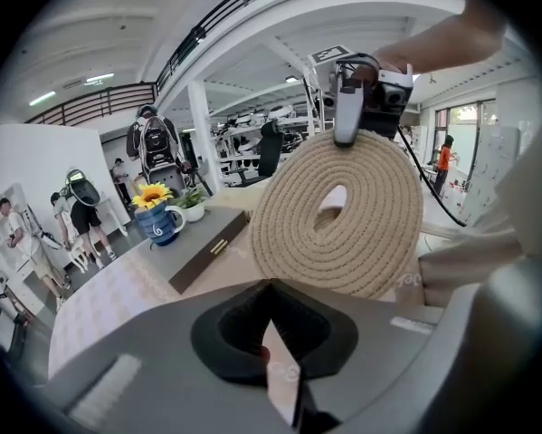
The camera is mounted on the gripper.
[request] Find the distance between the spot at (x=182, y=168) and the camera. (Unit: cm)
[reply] I'd say 111.8 cm.
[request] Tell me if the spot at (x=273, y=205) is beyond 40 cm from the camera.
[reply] no
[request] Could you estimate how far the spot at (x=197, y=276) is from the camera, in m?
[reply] Somewhere near 0.228 m.
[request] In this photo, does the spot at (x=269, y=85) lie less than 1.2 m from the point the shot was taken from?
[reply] no
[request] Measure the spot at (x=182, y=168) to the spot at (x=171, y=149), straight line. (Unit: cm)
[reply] Straight line: 20.6 cm.
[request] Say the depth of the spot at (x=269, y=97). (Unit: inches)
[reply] 58.3 in or so.
